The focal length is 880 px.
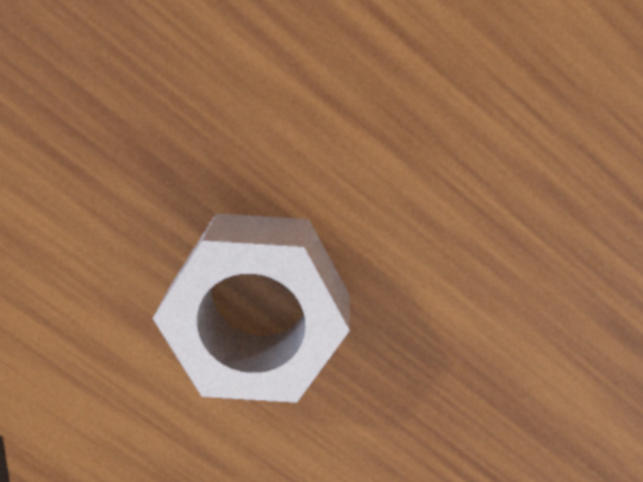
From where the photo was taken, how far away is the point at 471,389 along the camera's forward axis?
0.223m

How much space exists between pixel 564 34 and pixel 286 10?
61 millimetres

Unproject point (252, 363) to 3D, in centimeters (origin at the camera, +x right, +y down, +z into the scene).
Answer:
(-1.6, 2.9, 20.6)

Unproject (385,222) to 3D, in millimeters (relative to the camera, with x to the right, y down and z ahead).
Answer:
(15, -4, 210)

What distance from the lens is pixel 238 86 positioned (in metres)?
0.201

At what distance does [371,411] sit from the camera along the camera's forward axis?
0.227 meters

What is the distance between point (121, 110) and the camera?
204 mm

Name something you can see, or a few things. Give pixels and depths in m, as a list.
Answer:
- nut [239, 352]: 0.210 m

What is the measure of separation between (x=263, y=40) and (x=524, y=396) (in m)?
0.110

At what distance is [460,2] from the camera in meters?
0.193

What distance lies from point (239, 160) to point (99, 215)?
0.037m

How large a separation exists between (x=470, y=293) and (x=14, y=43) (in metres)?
0.121

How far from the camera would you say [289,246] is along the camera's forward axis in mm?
191

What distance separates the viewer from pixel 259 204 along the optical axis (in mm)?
210

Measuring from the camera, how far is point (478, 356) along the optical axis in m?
0.220
